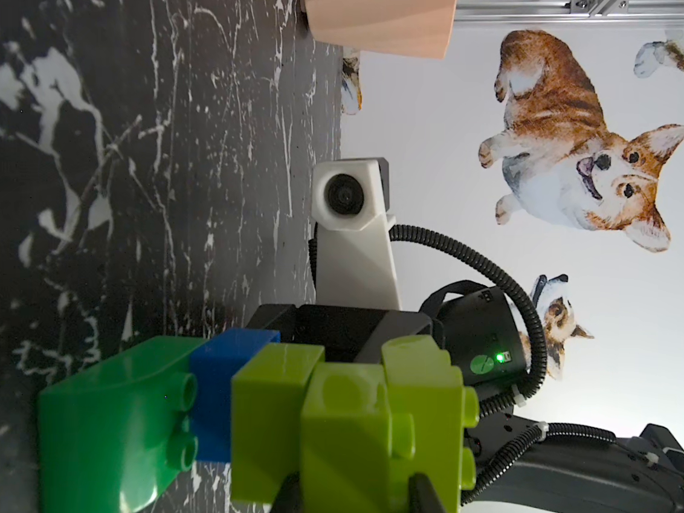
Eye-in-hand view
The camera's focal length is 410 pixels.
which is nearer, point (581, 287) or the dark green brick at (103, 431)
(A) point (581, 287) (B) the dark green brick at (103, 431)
B
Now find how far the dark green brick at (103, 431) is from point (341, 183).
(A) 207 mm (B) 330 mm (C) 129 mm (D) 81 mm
C
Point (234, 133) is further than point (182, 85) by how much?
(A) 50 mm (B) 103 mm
A
